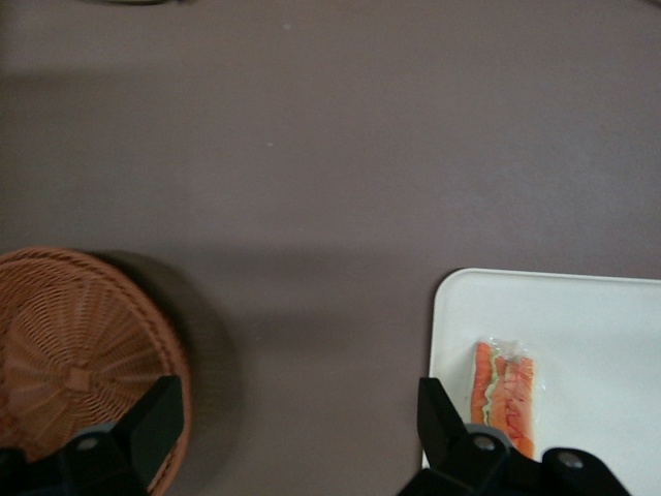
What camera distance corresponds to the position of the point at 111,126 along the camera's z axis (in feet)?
1.382

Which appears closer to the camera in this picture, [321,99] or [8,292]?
[321,99]

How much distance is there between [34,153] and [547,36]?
0.530 metres

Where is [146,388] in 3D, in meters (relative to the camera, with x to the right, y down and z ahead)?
(-0.197, 0.142, 0.420)

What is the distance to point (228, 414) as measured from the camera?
0.426 metres

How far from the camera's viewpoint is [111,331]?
16.46 inches

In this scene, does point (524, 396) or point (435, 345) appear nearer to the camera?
point (524, 396)

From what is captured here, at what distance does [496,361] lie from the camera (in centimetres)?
35.9

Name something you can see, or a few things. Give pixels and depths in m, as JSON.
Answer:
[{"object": "reddish-brown wicker basket", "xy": [72, 352], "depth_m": 0.426}, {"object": "wrapped triangular sandwich", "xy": [504, 383], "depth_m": 0.333}, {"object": "cream tray", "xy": [578, 311], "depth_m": 0.360}]

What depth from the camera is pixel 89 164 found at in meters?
0.429

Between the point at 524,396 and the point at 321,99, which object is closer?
the point at 524,396

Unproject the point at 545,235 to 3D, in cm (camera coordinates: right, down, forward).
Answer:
(19.3, -1.7, 36.2)

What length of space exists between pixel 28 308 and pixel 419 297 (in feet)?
1.385

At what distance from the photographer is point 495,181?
0.365 metres

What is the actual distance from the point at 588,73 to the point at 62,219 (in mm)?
541

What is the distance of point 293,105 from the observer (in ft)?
1.276

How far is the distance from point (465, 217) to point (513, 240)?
0.158 feet

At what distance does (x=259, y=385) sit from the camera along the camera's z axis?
0.418 m
